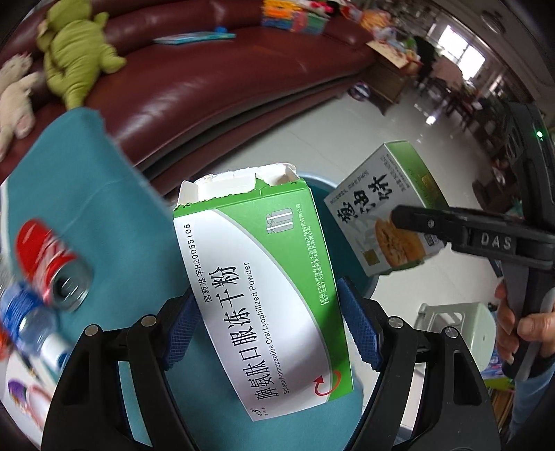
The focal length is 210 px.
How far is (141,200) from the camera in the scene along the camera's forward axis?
7.65 inches

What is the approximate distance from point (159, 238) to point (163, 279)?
41mm

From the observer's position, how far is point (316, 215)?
106mm

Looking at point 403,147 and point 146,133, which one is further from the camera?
point 146,133

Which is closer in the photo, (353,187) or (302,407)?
(302,407)

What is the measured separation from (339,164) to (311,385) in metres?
1.016

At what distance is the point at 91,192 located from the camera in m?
0.169

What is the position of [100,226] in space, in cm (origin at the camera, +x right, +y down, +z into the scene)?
(-16.8, 0.1, 16.0)

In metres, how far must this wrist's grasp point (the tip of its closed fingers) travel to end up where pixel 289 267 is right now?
0.034

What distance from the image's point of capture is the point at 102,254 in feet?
0.501

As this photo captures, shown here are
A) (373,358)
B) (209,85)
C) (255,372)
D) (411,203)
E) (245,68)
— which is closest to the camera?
(373,358)

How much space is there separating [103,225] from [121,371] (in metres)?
0.139

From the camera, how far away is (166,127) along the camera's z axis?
0.394 meters

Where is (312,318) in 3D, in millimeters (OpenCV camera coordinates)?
(21, 48, 101)

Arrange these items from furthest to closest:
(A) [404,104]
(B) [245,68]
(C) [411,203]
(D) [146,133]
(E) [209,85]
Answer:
1. (A) [404,104]
2. (B) [245,68]
3. (E) [209,85]
4. (D) [146,133]
5. (C) [411,203]

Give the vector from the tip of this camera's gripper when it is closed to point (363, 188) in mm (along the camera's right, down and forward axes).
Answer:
(81, -67, 41)

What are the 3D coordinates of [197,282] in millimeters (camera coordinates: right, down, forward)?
(-35, 27, 94)

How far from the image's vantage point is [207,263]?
0.312 ft

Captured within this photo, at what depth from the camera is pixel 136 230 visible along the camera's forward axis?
168 mm

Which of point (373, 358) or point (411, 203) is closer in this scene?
point (373, 358)

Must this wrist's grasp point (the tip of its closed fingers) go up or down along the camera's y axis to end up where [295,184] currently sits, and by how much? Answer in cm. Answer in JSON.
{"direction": "up", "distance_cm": 5.5}

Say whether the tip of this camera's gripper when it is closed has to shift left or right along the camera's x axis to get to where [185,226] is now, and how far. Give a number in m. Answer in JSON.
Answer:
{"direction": "left", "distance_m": 0.040}

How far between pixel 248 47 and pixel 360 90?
3.742 ft

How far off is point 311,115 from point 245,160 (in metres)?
0.572

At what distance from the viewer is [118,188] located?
18.0cm

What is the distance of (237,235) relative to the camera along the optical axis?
98 mm

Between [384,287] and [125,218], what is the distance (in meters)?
0.870
